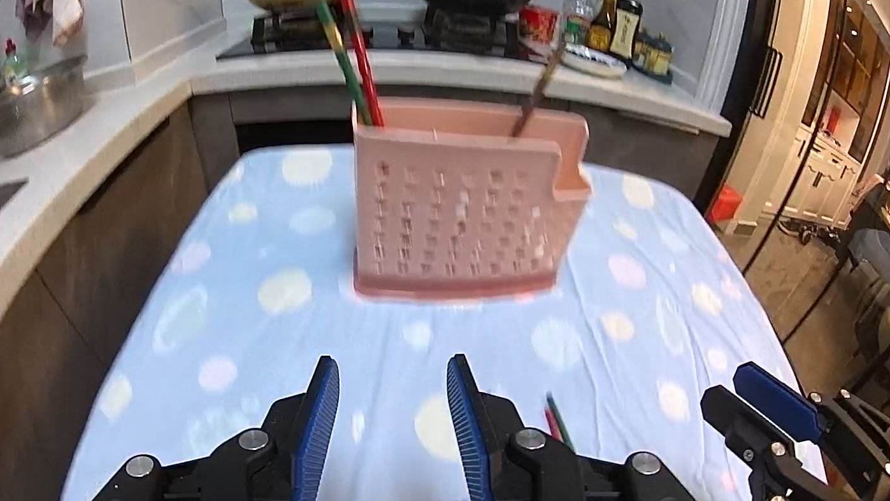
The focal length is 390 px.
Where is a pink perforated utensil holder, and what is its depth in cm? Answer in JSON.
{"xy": [464, 206], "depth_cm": 27.0}
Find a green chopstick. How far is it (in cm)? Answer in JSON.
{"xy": [349, 72], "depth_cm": 25.0}
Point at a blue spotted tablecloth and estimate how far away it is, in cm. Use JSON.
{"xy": [264, 296], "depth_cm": 31.9}
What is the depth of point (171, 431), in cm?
22.2
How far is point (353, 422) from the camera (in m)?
0.243
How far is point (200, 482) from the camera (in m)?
0.062
